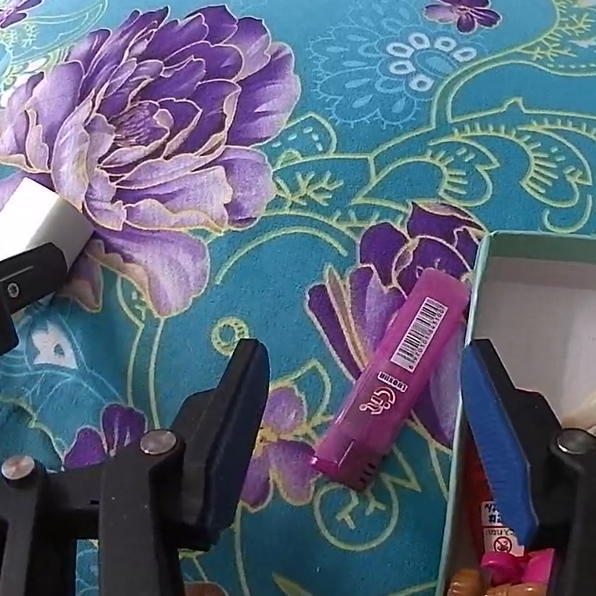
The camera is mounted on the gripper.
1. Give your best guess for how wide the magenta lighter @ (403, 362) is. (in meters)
About 0.019 meters
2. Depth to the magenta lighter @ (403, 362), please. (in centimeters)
About 15.0 centimeters
